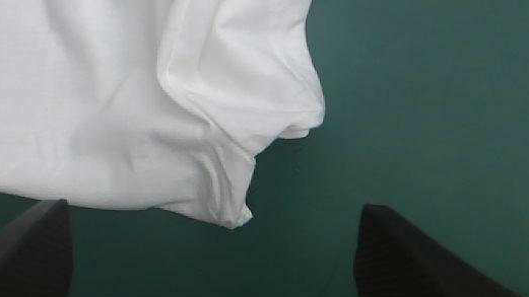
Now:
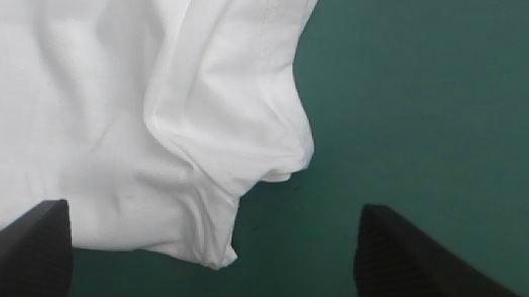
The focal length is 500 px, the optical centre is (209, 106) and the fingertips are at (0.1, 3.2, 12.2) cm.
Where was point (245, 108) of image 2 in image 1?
[260, 64]
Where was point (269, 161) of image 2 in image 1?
[287, 117]
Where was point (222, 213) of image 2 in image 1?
[240, 171]
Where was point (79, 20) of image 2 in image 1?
out of view
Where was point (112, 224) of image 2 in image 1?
[125, 183]
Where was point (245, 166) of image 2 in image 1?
[263, 123]
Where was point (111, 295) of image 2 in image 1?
[125, 254]
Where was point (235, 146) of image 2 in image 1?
[249, 103]
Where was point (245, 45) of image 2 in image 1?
out of view
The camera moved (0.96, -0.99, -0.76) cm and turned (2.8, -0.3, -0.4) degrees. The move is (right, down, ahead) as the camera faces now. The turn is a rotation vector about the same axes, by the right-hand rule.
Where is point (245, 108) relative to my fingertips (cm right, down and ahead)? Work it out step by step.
Same point in image 1: (260, 64)
Lens distortion: small
Without the rotation = (260, 64) rotated by (-2.8, 0.3, 0.4) degrees = (263, 89)
Parallax in y = 89 - 108 = -19 px
Pixels from centre = 89 - 106 = -17 px
Depth = (focal length × move down - pixels from centre × move ahead) / parallax = (500 × (-0.99) - (-17) × (-0.76)) / (-19) = (-495 - 12.92) / (-19) = -507.92 / (-19) = 26.7 cm
Right of the camera = (x - centre x) × depth / focal length = (245 - 209) × 26.7 / 500 = 1.9 cm
Down from the camera = (y - centre y) × depth / focal length = (108 - 106) × 26.7 / 500 = 0.1 cm
From the fingertips = (right, down, depth) - fingertips = (1.9, 0.1, 26.7) - (0.1, 3.2, 12.2) = (1.8, -3.1, 14.5) cm
Would the fingertips close on that exact spot? no
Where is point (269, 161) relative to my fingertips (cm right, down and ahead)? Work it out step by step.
Same point in image 1: (287, 117)
Lens distortion: small
Without the rotation = (287, 117) rotated by (-2.8, 0.3, 0.4) degrees = (290, 142)
Parallax in x = 290 - 269 = 21 px
Pixels from centre = 290 - 209 = 81 px
Depth = (focal length × move right - pixels from centre × move ahead) / parallax = (500 × 0.96 - 81 × (-0.76)) / 21 = (480 - (-61.56)) / 21 = 541.56 / 21 = 25.8 cm
Right of the camera = (x - centre x) × depth / focal length = (269 - 209) × 25.8 / 500 = 3.1 cm
Down from the camera = (y - centre y) × depth / focal length = (161 - 106) × 25.8 / 500 = 2.8 cm
From the fingertips = (right, down, depth) - fingertips = (3.1, 2.8, 25.8) - (0.1, 3.2, 12.2) = (3.0, -0.4, 13.6) cm
Would the fingertips close on that exact spot? no
